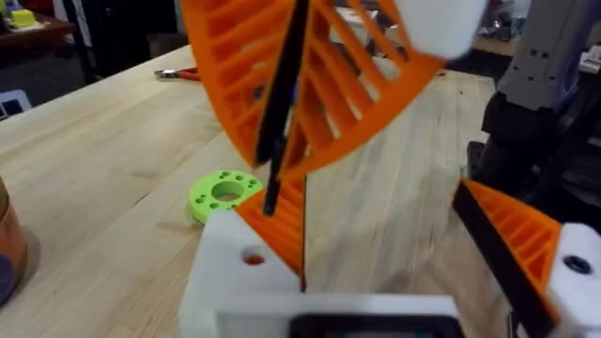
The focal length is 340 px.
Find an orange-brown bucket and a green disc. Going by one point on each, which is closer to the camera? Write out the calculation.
Orange-brown bucket: pixel (13, 247), depth ~ 29.2 cm
Green disc: pixel (226, 187), depth ~ 42.0 cm
Comparison: 29.2 < 42.0
Closer: orange-brown bucket
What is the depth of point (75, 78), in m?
2.801
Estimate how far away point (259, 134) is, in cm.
12.9
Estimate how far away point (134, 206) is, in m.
0.403
